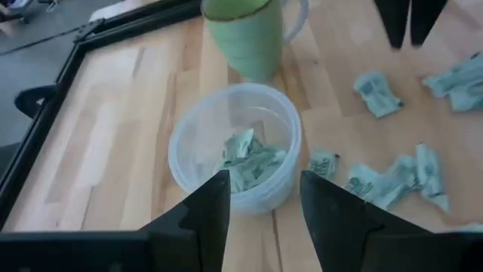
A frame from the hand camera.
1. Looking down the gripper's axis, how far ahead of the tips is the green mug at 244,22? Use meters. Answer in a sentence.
Measured along the approach axis, the fingertips are short of the green mug at 244,22 by 0.173 meters.
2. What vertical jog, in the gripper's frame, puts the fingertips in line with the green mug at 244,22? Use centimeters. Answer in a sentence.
The TCP, moving up or down in the tool frame to center on the green mug at 244,22, needs to go 8.3 centimeters up.
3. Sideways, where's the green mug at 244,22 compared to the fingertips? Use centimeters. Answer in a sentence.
Seen from the wrist camera, the green mug at 244,22 is offset from the fingertips by 1.0 centimeters to the left.
